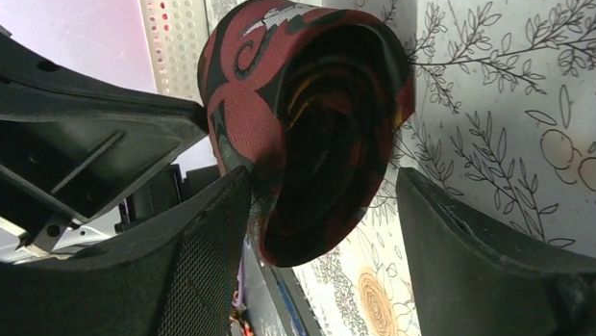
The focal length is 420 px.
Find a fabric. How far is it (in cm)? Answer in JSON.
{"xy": [307, 80], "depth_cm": 14.2}
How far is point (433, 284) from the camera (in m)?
0.102
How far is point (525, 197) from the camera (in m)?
0.110
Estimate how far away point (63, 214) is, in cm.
19.9
